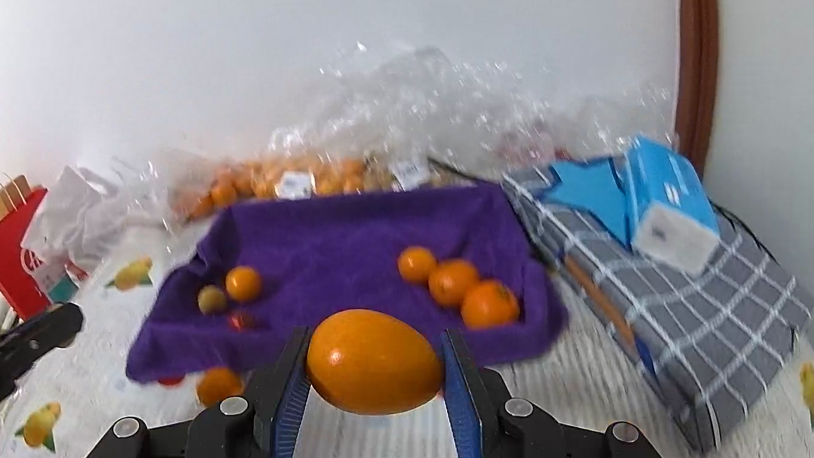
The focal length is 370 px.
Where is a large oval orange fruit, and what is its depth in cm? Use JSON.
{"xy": [367, 363], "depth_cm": 9.6}
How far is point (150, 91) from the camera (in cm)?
51.1
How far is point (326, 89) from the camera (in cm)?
49.5
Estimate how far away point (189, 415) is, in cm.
23.9
